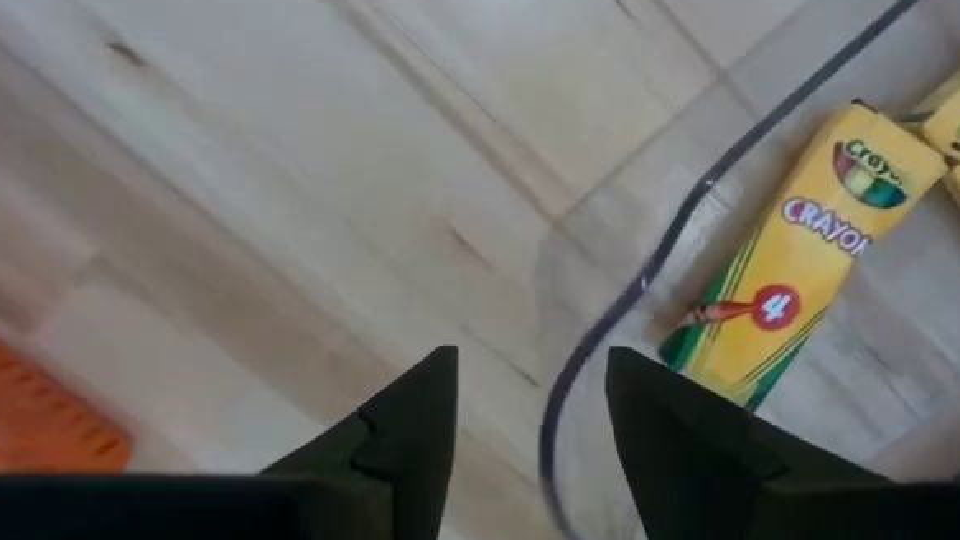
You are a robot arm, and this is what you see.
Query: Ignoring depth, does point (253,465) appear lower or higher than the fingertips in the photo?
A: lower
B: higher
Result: A
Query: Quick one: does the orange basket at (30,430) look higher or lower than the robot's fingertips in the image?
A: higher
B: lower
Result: B
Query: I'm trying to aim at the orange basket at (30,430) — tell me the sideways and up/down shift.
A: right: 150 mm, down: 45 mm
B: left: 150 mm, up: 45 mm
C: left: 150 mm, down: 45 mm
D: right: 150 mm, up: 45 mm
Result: C
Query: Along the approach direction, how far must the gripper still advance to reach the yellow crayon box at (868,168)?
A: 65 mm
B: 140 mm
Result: A
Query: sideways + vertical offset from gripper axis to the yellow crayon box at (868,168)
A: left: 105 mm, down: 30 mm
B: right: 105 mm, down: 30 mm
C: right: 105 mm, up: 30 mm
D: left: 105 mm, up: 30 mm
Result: C
